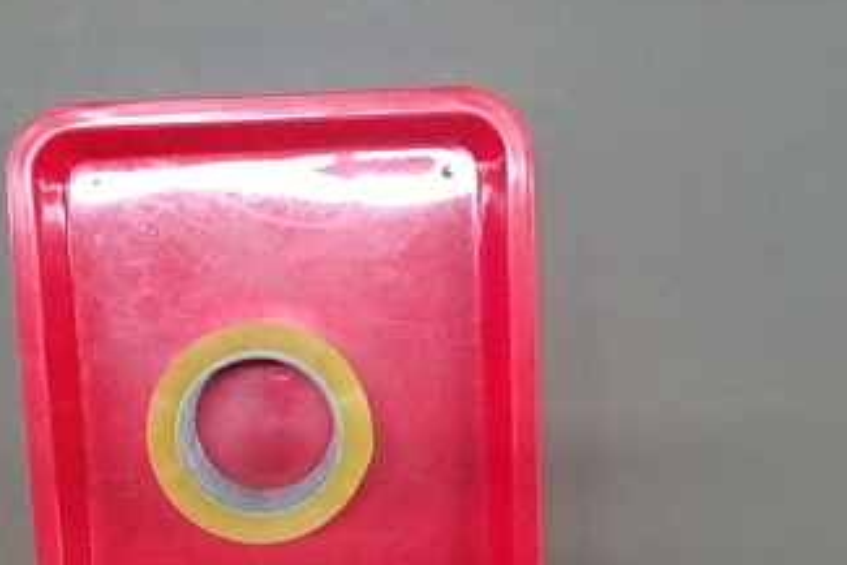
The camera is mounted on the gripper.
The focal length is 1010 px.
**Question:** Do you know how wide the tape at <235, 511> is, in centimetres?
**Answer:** Best guess: 11.1 cm.

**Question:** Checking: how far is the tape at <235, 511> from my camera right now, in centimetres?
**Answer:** I'd say 50.6 cm.

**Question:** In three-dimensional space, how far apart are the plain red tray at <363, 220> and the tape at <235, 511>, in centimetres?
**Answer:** My estimate is 16.8 cm.

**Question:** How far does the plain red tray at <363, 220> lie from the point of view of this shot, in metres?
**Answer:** Maybe 0.537 m.

